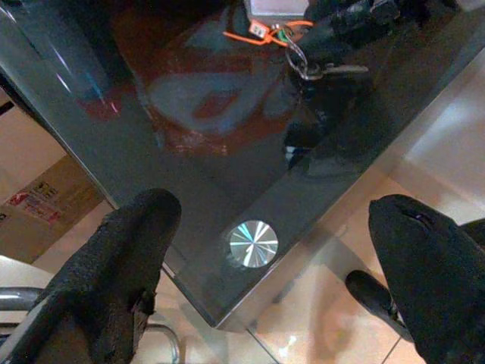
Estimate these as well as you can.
Determine the physical width of the round silver stud.
30 millimeters.

Please report the distance between the lens and the round silver stud.
193 millimeters.

The keys — depth?
247 millimeters.

